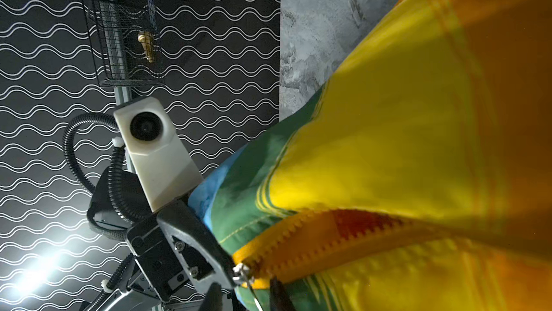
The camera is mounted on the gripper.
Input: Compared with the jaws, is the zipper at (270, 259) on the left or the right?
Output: right
